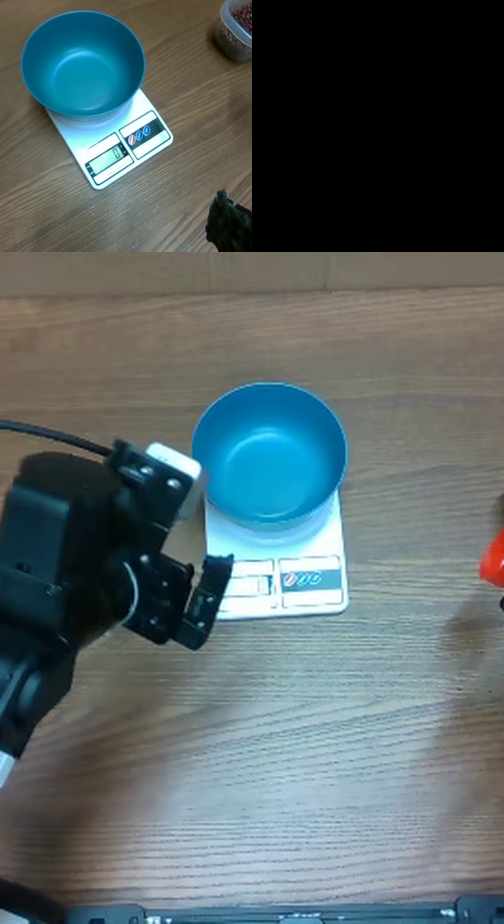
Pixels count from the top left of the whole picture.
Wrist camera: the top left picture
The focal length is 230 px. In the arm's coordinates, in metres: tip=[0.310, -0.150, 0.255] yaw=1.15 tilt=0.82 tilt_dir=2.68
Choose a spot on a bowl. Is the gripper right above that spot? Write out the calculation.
Bowl: pixel (83, 66)
Spot straight below the gripper: (95, 211)
Gap right in the picture: about -0.026 m
Gap up in the picture: about 0.220 m
Picture right, in the arm's axes = (cos(yaw), sin(yaw)) = (cos(1.15), sin(1.15)) = (0.408, 0.913)
Picture up, in the arm's axes = (-sin(yaw), cos(yaw)) = (-0.913, 0.408)
Move = gap right * picture right + gap up * picture up = -0.026 * (0.408, 0.913) + 0.220 * (-0.913, 0.408) = (-0.211, 0.066) m
Goal = tip + move = (0.310, -0.150) + (-0.211, 0.066) = (0.099, -0.084) m
Distance to move = sqrt((-0.211)^2 + 0.066^2) = 0.221 m
Lined up (within 0.02 m)? 0.221 >= 0.02, so no
